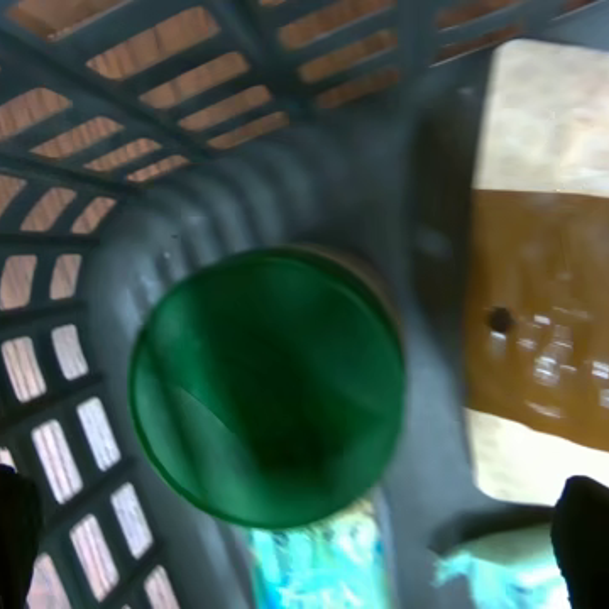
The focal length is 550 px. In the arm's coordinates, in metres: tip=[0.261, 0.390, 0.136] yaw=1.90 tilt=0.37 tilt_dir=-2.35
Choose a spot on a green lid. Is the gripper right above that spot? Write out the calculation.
Green lid: pixel (268, 381)
Going straight down, the gripper lands at: (309, 440)
Gap right in the image ≈ -0.010 m
Gap up in the image ≈ 0.013 m
Image right, in the arm's axes = (cos(yaw), sin(yaw)) = (cos(1.90), sin(1.90)) = (-0.323, 0.946)
Image up, in the arm's axes = (-sin(yaw), cos(yaw)) = (-0.946, -0.323)
Move = gap right × image right + gap up × image up = -0.010 × (-0.323, 0.946) + 0.013 × (-0.946, -0.323) = (-0.009, -0.014) m
New position = tip + move = (0.261, 0.390) + (-0.009, -0.014) = (0.252, 0.376) m
Distance to move = √((-0.009)² + (-0.014)²) = 0.017 m
Lined up (within 0.02 m)? 0.017 < 0.02, so yes
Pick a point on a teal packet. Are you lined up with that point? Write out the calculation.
Teal packet: pixel (317, 564)
Going straight down, the gripper lands at: (309, 440)
Gap right in the image ≈ -0.005 m
Gap up in the image ≈ -0.067 m
Image right, in the arm's axes = (cos(yaw), sin(yaw)) = (cos(1.90), sin(1.90)) = (-0.323, 0.946)
Image up, in the arm's axes = (-sin(yaw), cos(yaw)) = (-0.946, -0.323)
Move = gap right × image right + gap up × image up = -0.005 × (-0.323, 0.946) + (-0.067) × (-0.946, -0.323) = (0.065, 0.017) m
New position = tip + move = (0.261, 0.390) + (0.065, 0.017) = (0.326, 0.407) m
Distance to move = √(0.065² + 0.017²) = 0.067 m
Lined up (within 0.02 m)? 0.067 ≥ 0.02, so no
